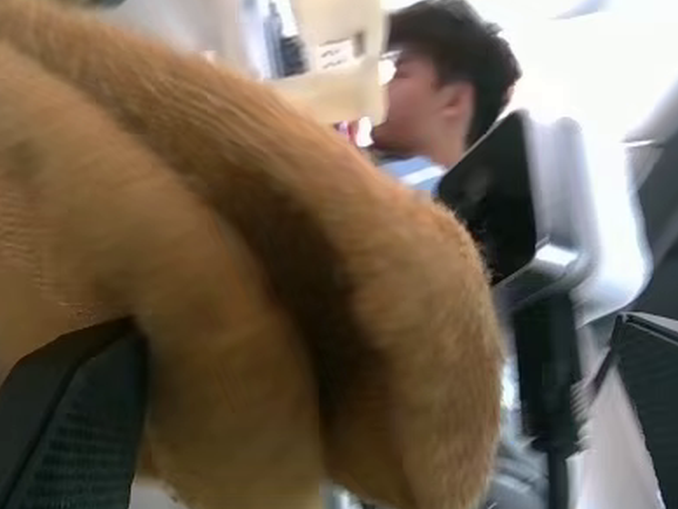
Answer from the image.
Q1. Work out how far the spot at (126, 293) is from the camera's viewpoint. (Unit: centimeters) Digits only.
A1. 9.0

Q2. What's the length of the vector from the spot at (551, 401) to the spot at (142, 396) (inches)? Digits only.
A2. 3.6

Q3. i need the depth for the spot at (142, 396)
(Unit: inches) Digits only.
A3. 3.6

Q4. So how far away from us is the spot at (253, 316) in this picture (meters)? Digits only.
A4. 0.091

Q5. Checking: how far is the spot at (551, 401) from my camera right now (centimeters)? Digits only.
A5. 14.7

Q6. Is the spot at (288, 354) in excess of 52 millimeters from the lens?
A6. yes

